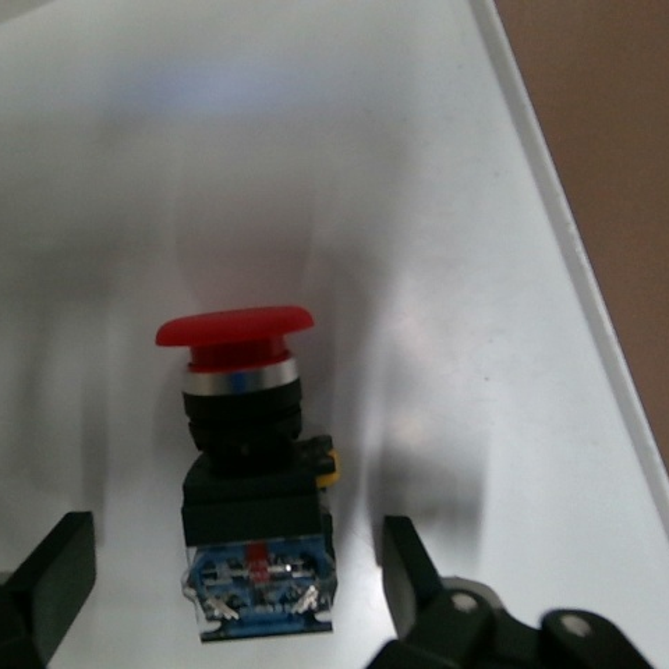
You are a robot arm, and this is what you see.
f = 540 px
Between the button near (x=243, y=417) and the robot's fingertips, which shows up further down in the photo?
the robot's fingertips
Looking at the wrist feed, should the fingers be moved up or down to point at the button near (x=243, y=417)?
up
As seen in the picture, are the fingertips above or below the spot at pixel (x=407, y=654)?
above
